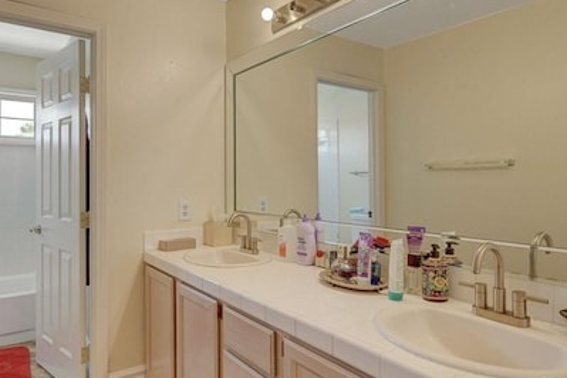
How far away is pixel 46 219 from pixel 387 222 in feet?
6.91

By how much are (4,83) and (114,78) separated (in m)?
2.19

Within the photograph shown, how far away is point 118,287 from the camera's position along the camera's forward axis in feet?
7.16

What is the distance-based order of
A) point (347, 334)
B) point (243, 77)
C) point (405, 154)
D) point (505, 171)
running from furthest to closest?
point (243, 77) > point (405, 154) > point (505, 171) > point (347, 334)

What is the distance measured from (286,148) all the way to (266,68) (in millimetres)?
496

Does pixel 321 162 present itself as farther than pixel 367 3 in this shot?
Yes

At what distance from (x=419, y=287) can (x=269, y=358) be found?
57 centimetres

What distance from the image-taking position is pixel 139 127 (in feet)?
7.29

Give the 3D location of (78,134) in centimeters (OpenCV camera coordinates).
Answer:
(-112, -30, 213)

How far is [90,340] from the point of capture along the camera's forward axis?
2169mm

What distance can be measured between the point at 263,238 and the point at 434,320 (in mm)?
1166

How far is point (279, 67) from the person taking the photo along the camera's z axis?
223 centimetres

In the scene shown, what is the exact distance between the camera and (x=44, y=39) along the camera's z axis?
324 cm

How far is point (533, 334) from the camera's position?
104 cm

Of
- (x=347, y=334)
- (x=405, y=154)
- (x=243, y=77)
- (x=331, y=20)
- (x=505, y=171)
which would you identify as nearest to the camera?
(x=347, y=334)

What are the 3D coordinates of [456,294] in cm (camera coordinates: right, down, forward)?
(58, 35, 135)

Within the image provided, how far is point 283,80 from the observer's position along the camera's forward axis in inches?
87.4

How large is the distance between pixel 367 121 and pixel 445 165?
43cm

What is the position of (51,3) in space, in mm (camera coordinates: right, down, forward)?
(-1186, -950, 1969)

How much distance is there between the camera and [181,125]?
2.37 metres

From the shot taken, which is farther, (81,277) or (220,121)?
(220,121)

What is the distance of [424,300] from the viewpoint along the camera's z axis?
1.33 m

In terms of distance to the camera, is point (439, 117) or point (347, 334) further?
point (439, 117)
